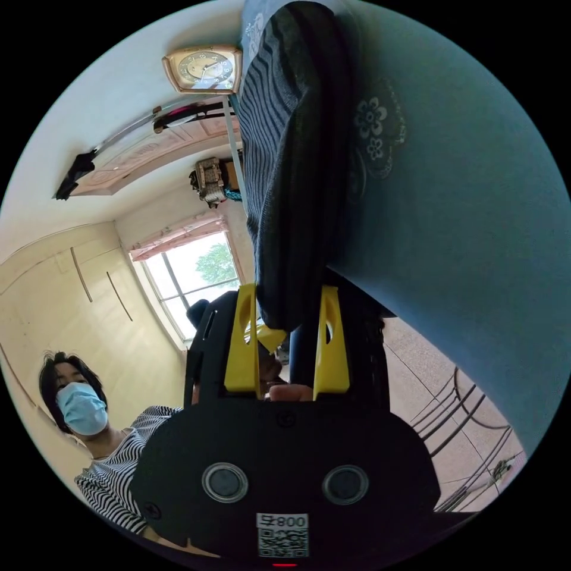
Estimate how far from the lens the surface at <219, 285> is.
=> It's roughly 397.0 cm from the lens.
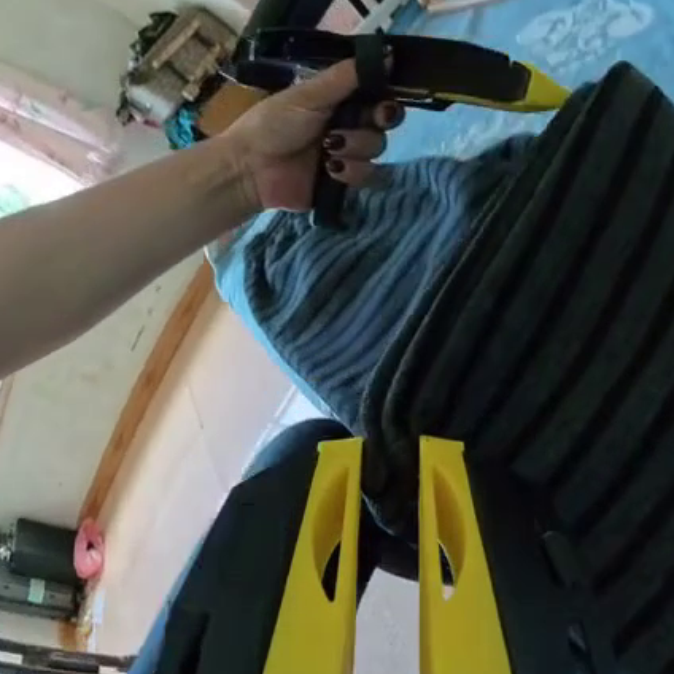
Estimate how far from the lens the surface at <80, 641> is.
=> It's roughly 288.1 cm from the lens.
